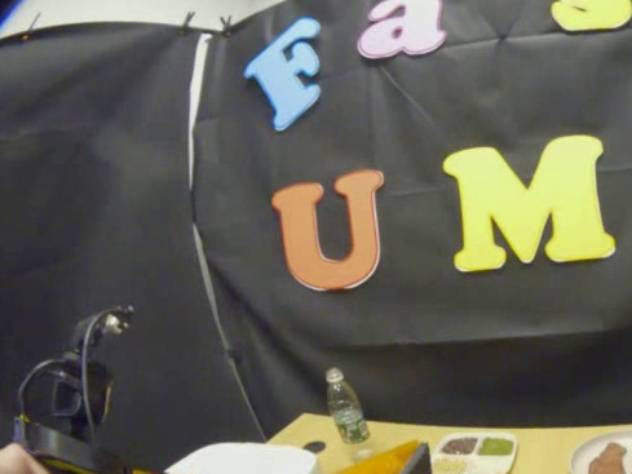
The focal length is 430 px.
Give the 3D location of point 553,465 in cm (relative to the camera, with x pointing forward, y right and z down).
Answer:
(51.6, 36.0, 44.6)

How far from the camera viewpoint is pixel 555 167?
766 millimetres

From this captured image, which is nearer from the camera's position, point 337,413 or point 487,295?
point 337,413

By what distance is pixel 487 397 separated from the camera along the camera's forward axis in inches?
33.01

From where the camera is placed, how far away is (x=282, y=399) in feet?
3.821

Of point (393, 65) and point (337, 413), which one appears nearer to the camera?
point (337, 413)

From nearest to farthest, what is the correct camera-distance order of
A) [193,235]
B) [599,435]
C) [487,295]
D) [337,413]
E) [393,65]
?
[599,435] < [337,413] < [487,295] < [393,65] < [193,235]

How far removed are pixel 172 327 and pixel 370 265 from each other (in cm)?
60.1

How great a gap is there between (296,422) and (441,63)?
1072 millimetres

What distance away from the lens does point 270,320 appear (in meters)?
1.100

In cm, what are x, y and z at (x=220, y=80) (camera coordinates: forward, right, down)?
(111.5, -33.4, -49.4)

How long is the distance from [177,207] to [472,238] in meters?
0.782

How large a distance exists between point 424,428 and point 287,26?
4.083ft

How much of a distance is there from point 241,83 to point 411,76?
482 millimetres

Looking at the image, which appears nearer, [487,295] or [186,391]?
[487,295]

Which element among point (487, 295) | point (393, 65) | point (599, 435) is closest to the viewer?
point (599, 435)

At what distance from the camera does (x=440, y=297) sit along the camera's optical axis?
90.8cm

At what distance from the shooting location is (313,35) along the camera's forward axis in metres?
1.053

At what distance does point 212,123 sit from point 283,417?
0.959 meters

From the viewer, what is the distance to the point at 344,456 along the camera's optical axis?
2.540 feet

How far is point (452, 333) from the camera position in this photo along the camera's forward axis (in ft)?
2.900

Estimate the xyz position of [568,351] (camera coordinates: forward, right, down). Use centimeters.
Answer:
(72.6, 52.0, 28.0)

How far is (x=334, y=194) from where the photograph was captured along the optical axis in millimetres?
1017
